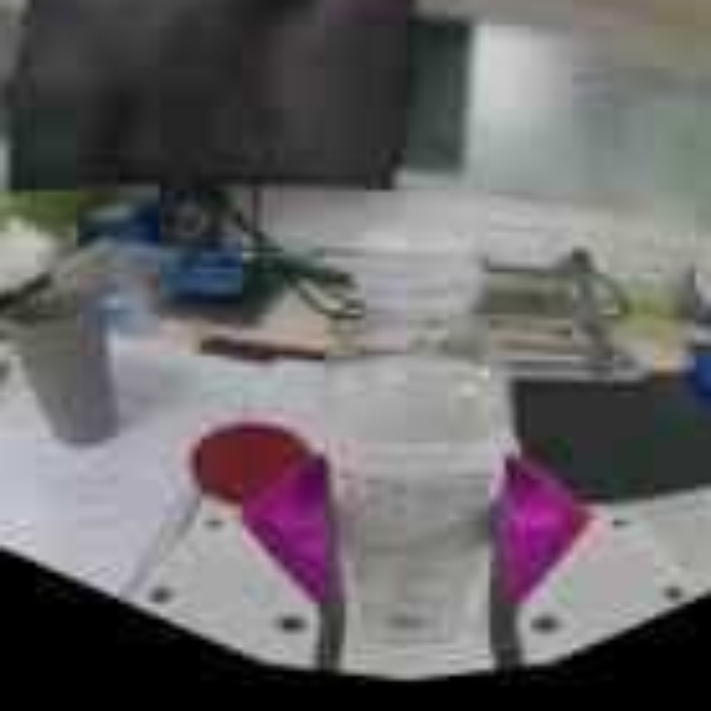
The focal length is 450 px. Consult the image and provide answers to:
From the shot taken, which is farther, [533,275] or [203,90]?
[533,275]

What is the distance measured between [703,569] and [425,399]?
25.6 centimetres

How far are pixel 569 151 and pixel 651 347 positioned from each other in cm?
30.8

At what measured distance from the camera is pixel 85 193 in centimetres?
62.0

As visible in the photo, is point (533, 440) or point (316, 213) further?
point (316, 213)

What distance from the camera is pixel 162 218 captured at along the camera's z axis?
593mm

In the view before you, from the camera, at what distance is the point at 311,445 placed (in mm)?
330

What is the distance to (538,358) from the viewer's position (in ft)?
1.55

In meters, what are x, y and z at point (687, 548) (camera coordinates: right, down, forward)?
(0.207, 0.143, 0.213)

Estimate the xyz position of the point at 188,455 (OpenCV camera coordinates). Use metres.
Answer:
(-0.121, 0.076, 0.304)

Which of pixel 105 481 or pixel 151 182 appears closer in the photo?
pixel 105 481

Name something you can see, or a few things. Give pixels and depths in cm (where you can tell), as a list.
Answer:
- grey cup [69,368]: 25.5 cm
- clear plastic water bottle [414,445]
- black mat [656,440]: 32.7 cm
- dark monitor [218,69]: 44.8 cm
- white desk [141,522]: 24.0 cm

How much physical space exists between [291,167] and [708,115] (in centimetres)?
66.5

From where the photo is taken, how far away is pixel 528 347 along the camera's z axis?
49.0 cm

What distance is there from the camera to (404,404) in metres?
0.10

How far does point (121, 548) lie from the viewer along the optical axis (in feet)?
0.71

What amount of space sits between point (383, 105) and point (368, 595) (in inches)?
21.30

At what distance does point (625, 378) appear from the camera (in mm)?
421
